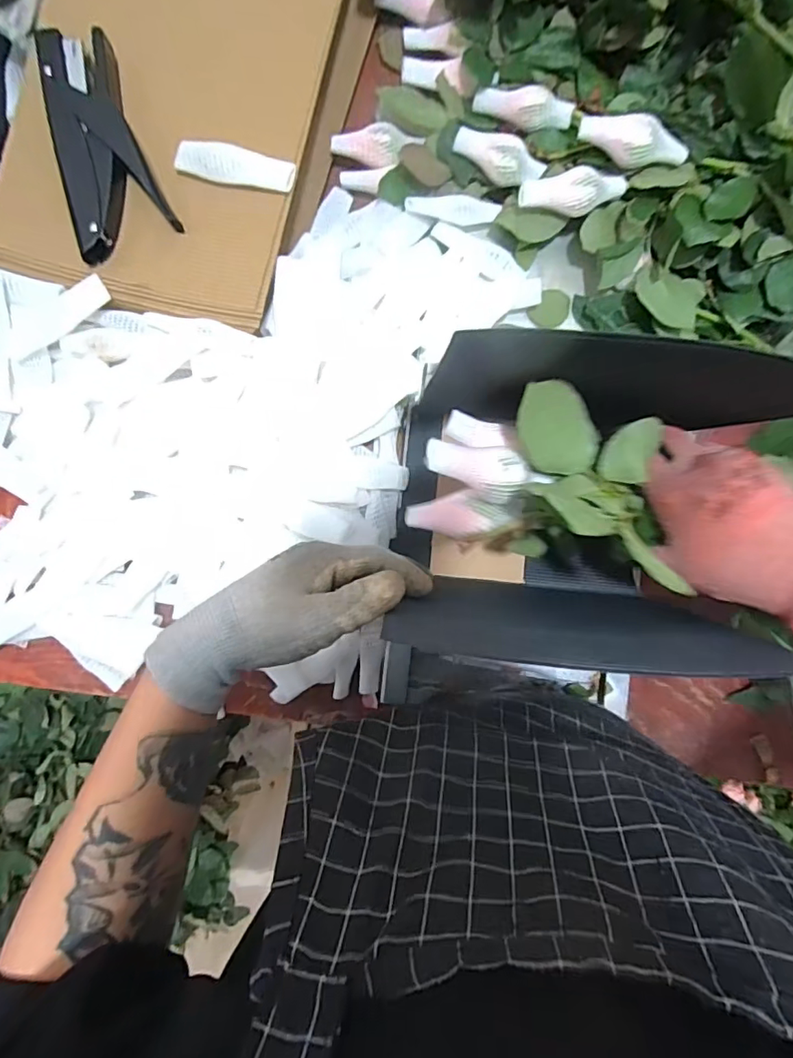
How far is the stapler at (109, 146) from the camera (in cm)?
38.6
